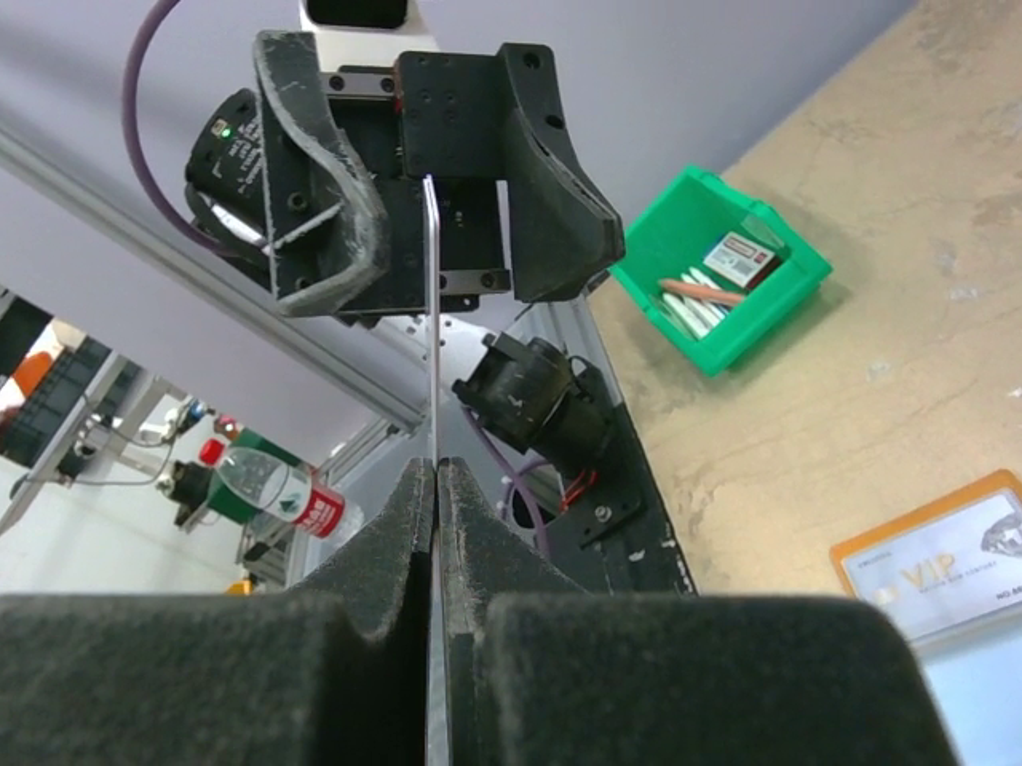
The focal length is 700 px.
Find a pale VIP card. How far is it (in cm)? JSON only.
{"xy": [974, 562], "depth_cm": 35.5}
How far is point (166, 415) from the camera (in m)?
1.56
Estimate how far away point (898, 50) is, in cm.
62.2
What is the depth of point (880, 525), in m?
0.41
